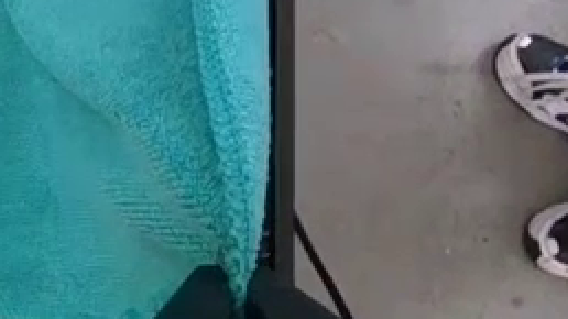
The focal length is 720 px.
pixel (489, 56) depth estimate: 1109 mm.
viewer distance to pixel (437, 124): 1073 mm.
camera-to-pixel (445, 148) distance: 1072 mm.
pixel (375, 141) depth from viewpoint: 1043 mm.
